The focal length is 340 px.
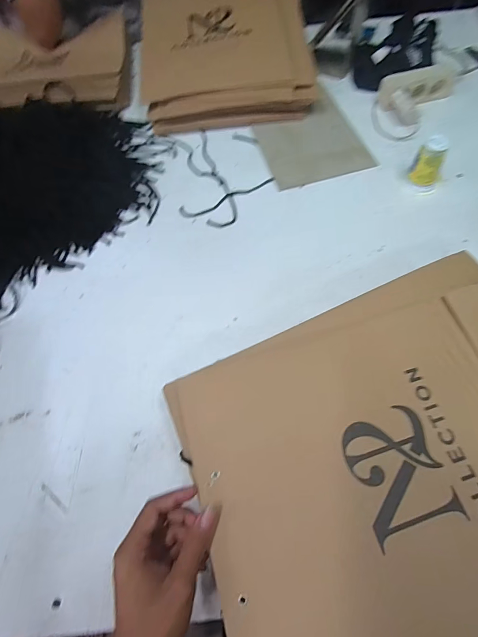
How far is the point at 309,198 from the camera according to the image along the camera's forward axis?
24.47 inches

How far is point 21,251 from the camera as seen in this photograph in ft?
1.97

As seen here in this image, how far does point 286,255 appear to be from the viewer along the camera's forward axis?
58.4 centimetres

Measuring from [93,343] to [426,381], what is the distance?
0.47 metres

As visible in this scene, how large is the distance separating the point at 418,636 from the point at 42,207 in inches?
29.86

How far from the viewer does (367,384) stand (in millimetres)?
403

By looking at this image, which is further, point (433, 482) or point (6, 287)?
point (6, 287)

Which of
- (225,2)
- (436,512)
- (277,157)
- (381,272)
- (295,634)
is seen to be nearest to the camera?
(295,634)

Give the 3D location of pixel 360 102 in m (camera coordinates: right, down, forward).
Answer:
(0.277, -0.493, 0.722)

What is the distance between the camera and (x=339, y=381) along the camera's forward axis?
402 millimetres

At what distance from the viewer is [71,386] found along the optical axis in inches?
19.98

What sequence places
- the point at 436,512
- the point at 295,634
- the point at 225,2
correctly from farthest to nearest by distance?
1. the point at 225,2
2. the point at 436,512
3. the point at 295,634

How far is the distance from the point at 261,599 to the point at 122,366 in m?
0.33

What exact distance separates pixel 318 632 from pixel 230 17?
1.09m

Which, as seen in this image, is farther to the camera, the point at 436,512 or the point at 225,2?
the point at 225,2

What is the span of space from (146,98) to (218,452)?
73.3 centimetres

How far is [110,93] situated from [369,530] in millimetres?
925

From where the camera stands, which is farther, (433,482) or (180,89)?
(180,89)

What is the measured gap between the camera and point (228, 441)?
384 mm

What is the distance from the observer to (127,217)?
0.63m

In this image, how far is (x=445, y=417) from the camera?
379 mm

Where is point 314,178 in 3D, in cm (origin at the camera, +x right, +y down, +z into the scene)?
(14.8, -27.4, 63.3)

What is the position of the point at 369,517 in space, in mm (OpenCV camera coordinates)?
(132, 198, 346)
